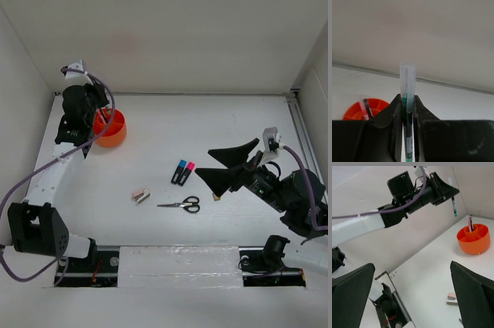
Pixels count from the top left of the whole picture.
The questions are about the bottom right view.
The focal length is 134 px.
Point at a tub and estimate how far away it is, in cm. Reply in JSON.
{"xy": [474, 238], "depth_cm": 62.6}
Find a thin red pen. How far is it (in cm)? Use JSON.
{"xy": [469, 223], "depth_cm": 63.9}
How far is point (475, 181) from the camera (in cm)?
76.7
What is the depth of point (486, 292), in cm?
7.3
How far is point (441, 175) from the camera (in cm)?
84.0
